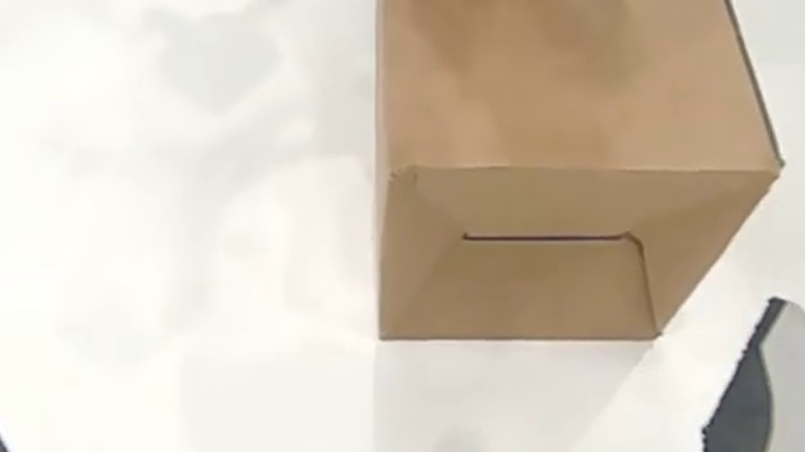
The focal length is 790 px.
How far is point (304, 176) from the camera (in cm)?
25.6
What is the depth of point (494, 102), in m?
0.170
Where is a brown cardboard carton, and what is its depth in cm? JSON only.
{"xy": [577, 146], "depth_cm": 16.4}
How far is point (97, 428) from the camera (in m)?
0.213
